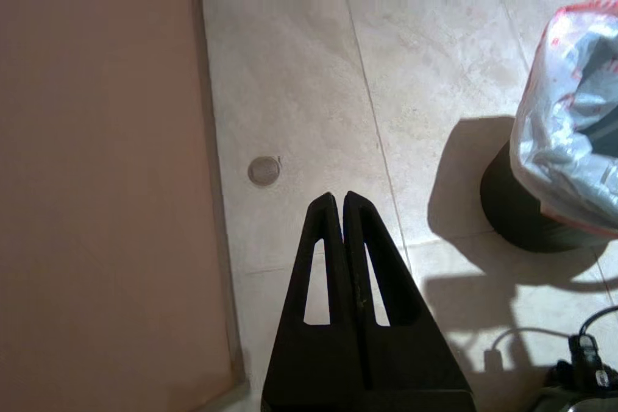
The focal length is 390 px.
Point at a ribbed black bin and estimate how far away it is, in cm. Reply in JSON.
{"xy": [535, 232], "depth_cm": 58.5}
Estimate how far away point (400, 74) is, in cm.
77.6
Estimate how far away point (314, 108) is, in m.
0.765
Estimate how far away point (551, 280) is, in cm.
64.8
